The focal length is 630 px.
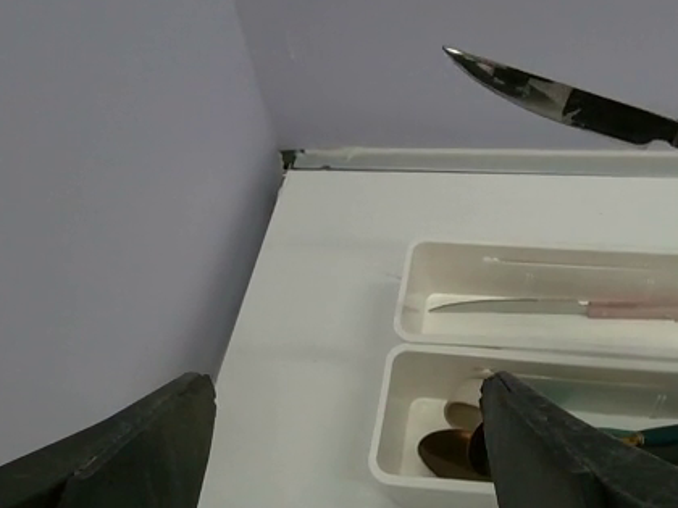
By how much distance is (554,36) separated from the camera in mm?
553

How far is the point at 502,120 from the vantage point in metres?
0.622

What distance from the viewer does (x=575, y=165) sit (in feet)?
2.000

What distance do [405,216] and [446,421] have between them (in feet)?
0.707

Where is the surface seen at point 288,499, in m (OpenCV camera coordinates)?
(-0.034, 0.165, 0.415)

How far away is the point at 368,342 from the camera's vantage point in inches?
19.33

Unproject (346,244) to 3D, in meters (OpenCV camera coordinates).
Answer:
(0.007, -0.008, 0.569)

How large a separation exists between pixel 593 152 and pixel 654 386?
0.305 metres

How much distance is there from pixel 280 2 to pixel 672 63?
347 mm

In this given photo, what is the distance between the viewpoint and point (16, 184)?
329 mm

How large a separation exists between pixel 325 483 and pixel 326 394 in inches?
2.73

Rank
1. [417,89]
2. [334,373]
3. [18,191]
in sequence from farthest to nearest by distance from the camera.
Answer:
[417,89], [334,373], [18,191]

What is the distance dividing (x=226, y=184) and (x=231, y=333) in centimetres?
13.5

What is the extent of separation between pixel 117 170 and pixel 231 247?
0.185 meters

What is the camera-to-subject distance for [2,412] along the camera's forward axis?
320mm

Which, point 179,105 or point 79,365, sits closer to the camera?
point 79,365

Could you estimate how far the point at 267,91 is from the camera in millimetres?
651

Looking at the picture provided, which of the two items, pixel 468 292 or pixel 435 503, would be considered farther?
pixel 468 292

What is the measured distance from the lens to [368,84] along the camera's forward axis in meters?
0.624

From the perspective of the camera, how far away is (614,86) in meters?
0.573

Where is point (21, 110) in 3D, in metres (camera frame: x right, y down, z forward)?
(-0.160, -0.072, 0.333)

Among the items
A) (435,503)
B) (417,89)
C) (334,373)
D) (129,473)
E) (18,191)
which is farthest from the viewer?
(417,89)
